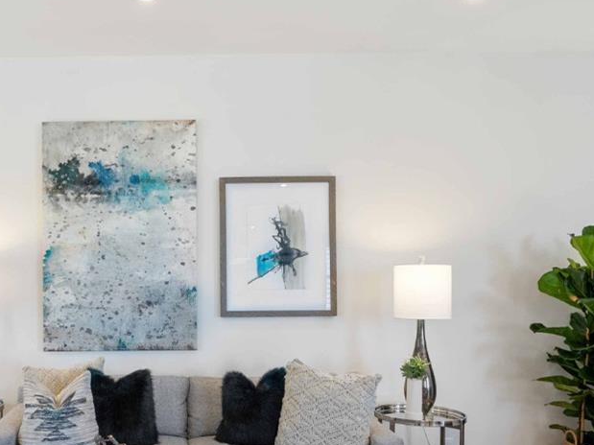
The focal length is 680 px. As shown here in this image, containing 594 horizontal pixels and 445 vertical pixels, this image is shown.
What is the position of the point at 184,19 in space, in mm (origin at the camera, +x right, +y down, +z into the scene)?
(-610, -1067, 3673)

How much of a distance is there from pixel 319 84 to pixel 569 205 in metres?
1.71

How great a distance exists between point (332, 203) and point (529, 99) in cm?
137

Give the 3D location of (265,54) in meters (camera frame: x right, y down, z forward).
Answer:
(-0.22, -1.03, 4.36)

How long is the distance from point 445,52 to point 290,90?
959 millimetres

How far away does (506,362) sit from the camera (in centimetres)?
451

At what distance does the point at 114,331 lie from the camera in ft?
13.3

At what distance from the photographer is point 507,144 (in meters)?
4.61

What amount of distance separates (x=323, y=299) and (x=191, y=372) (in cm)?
94

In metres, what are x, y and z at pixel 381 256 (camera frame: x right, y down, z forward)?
(0.49, 0.22, 4.42)

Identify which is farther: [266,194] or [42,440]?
[266,194]

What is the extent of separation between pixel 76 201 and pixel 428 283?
210 cm

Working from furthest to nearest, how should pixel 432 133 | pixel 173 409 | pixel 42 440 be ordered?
pixel 432 133 > pixel 173 409 > pixel 42 440

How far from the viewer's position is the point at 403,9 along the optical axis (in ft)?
12.3

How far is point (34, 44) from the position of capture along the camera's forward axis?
389 centimetres

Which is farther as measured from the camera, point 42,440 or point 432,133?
point 432,133

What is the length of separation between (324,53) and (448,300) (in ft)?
5.51

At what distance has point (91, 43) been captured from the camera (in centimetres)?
394

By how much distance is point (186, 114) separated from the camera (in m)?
4.27

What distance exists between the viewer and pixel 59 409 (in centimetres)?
325

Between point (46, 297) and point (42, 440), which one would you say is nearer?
point (42, 440)

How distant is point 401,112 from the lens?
4.52m

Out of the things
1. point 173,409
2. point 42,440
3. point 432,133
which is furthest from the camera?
point 432,133
